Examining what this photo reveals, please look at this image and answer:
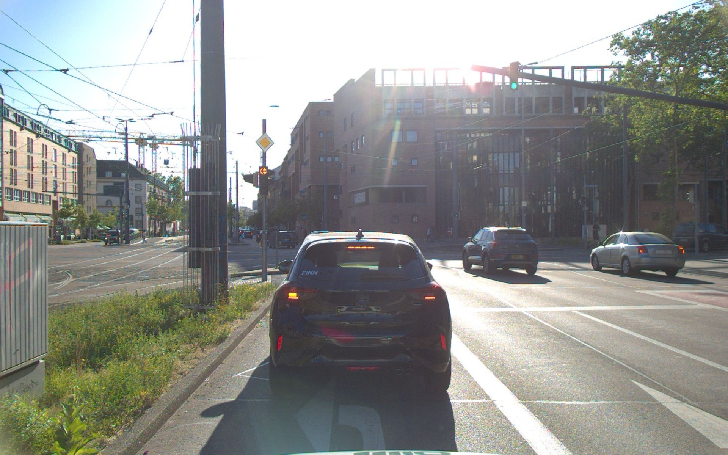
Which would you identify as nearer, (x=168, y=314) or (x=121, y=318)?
(x=168, y=314)

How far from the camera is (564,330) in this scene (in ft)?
30.7

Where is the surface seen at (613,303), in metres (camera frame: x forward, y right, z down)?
(12.66, 5.03, 1.57)

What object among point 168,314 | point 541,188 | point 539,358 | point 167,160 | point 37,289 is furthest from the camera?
point 541,188

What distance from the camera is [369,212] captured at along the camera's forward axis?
249 feet

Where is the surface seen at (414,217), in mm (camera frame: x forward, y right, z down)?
(76045, 5613, -780)

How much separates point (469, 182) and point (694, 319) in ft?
208

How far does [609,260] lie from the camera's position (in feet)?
74.9

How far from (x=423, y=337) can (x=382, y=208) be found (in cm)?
6957

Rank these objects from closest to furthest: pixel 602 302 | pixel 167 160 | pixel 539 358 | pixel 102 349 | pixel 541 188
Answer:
pixel 102 349 → pixel 539 358 → pixel 602 302 → pixel 167 160 → pixel 541 188

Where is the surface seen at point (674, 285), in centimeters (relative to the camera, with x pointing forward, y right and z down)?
(1687, 839, 162)

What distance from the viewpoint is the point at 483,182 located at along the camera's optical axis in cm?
7254

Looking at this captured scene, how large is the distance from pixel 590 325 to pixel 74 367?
7.48m

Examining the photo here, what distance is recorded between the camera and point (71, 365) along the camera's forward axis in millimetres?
6562

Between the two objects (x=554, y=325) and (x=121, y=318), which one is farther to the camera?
(x=121, y=318)

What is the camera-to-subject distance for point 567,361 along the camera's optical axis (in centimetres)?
704

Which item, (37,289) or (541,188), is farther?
(541,188)

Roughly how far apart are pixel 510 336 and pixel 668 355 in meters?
2.03

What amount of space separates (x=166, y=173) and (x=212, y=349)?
33566mm

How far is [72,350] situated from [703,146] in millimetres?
60932

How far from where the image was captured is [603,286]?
1625 cm

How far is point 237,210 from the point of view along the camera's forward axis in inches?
3031

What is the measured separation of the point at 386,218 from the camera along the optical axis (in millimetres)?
74771
